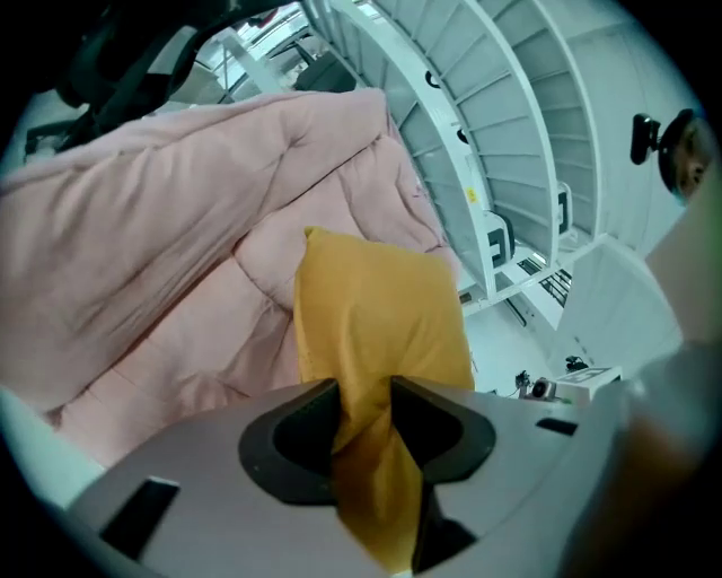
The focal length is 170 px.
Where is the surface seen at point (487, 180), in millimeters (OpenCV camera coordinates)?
(842, -785, 924)

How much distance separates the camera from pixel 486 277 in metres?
0.694

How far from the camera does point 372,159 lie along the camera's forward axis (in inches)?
14.00

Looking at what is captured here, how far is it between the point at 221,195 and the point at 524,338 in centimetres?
599.7

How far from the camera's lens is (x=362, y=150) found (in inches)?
13.64

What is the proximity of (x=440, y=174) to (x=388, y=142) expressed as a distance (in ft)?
1.420

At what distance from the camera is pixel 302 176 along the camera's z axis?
27.9 cm

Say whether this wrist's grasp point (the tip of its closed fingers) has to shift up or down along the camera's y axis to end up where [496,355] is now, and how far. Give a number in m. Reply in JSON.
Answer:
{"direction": "down", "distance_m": 1.758}

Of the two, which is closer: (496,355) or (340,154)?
(340,154)

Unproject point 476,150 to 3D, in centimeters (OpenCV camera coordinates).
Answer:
(72.0, -93.6, 82.2)

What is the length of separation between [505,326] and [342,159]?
579.5cm

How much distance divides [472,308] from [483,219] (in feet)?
1.642

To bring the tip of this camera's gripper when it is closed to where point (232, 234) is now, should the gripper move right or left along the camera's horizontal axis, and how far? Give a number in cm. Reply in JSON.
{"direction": "left", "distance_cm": 19.6}

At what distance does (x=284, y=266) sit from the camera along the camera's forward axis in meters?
0.344

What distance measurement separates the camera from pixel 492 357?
405.0 cm

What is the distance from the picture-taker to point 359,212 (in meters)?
0.414

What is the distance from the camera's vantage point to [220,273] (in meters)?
0.226

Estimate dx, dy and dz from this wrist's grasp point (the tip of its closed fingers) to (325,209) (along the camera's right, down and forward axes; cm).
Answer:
(-10.6, -24.3, 25.4)

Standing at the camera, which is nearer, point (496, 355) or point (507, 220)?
point (507, 220)

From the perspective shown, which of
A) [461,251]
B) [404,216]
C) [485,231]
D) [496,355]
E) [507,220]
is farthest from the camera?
[496,355]

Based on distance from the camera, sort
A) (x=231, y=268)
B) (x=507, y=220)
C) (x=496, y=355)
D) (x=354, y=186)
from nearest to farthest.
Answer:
(x=231, y=268), (x=354, y=186), (x=507, y=220), (x=496, y=355)

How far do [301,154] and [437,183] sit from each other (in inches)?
31.19

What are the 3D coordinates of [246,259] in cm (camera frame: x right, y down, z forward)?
(-23.3, -6.2, 28.4)

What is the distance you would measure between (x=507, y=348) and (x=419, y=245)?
538.4cm

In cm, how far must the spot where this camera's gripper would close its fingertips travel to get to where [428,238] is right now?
47.2

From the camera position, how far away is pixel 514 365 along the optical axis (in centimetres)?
358.3

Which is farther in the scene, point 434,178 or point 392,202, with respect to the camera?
point 434,178
